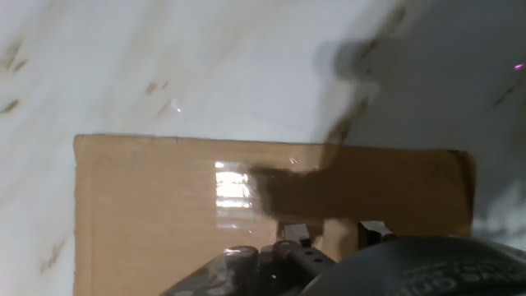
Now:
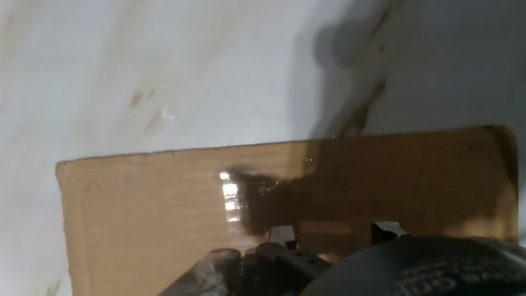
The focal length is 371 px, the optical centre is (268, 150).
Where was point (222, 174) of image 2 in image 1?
[217, 163]
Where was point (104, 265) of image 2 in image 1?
[105, 230]
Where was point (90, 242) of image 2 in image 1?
[95, 208]
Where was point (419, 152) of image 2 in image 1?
[391, 165]
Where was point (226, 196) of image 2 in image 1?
[218, 183]
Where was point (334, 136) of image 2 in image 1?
[322, 142]
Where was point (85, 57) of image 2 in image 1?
[111, 46]
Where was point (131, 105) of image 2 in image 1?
[145, 93]
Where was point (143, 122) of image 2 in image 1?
[154, 110]
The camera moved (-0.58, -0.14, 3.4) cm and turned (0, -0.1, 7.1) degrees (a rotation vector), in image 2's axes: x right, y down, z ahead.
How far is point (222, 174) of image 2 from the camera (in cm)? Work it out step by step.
In image 1: (217, 163)
Lens distortion: small
With the camera's turn undone = (217, 163) rotated by (0, 0.1, -7.1) degrees = (220, 169)
Shift in y = 169 - 174 = -5 px, too small to triangulate
Depth: about 24.0 cm
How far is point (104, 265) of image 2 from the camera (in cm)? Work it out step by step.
In image 1: (105, 230)
Lens distortion: small
With the camera's turn undone = (105, 230) rotated by (0, 0.1, -7.1) degrees = (117, 249)
Shift in y = 249 - 265 = -16 px
Pixels from centre = 249 - 150 = 99 px
Depth = (focal length * move down - pixels from centre * move ahead) / shift = (371 * (-0.14) - 99 * 3.4) / (-16) = (-51.94 - 336.6) / (-16) = -388.54 / (-16) = 24.3 cm
